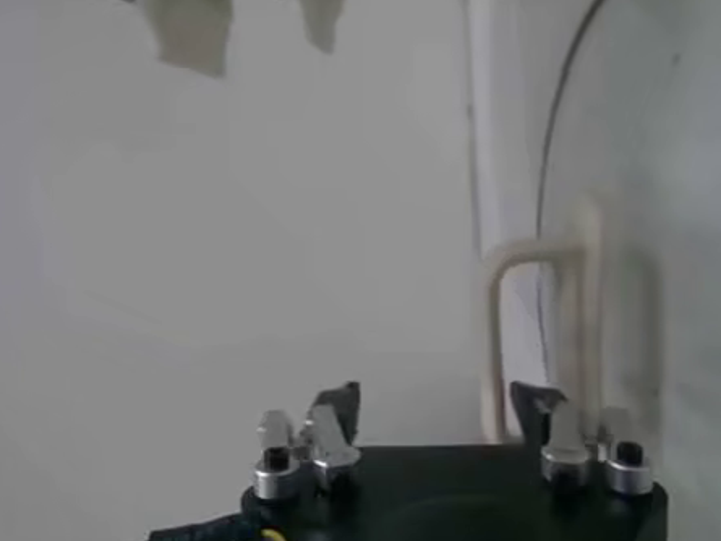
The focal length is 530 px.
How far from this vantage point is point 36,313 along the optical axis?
63.9 cm

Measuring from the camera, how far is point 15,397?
2.178 feet

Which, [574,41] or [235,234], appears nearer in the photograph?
[574,41]

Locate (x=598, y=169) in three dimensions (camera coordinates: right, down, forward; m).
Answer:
(0.112, -0.048, 0.242)

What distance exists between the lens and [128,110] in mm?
585

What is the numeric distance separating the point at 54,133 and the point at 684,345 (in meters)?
0.629

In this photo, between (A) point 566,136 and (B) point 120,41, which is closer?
(A) point 566,136

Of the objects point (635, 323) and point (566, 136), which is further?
point (566, 136)

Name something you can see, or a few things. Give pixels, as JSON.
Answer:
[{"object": "cream handle", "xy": [494, 340]}]

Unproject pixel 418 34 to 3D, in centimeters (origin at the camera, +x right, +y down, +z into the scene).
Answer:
(6.2, -24.7, 55.4)

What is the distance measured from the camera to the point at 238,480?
2.211 ft

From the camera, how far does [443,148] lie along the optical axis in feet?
1.896

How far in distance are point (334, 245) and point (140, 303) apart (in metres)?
0.233

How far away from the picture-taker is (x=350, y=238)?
60.3 centimetres

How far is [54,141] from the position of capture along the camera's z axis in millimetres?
597

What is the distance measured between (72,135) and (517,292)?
1.618 feet

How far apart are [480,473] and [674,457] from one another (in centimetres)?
9.8

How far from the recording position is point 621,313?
235 mm
